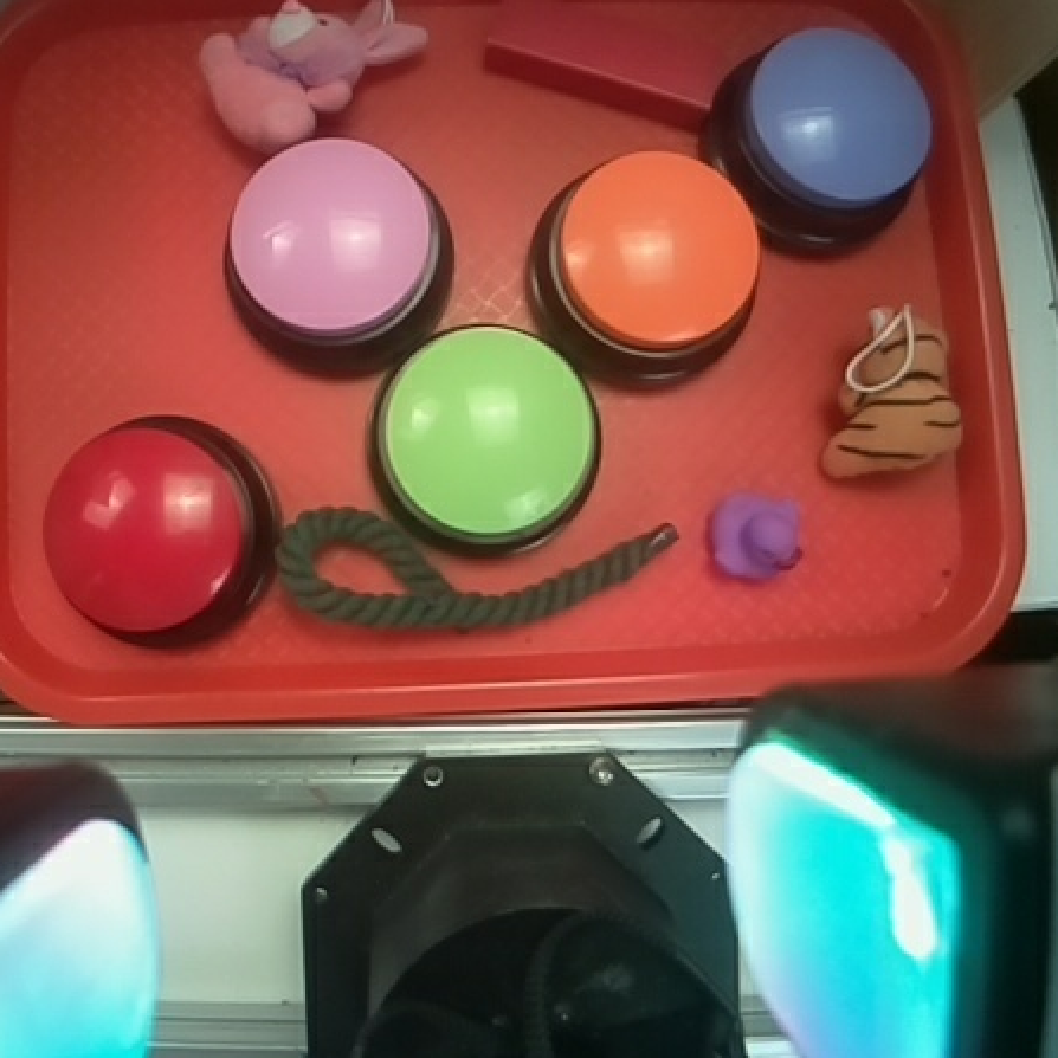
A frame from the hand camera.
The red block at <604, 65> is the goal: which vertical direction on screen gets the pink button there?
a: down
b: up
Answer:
b
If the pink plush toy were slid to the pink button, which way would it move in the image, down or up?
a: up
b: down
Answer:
b
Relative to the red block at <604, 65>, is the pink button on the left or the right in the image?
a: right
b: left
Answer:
b
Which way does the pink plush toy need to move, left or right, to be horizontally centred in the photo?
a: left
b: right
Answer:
b
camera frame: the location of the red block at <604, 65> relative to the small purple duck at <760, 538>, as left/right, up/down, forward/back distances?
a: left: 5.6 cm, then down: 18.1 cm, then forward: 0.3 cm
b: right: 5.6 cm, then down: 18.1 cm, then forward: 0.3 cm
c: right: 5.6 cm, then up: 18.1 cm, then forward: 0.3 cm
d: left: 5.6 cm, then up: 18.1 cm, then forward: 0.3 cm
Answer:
d
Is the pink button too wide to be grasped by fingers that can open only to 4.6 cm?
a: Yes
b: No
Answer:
a
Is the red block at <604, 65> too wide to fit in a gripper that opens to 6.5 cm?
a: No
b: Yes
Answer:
a
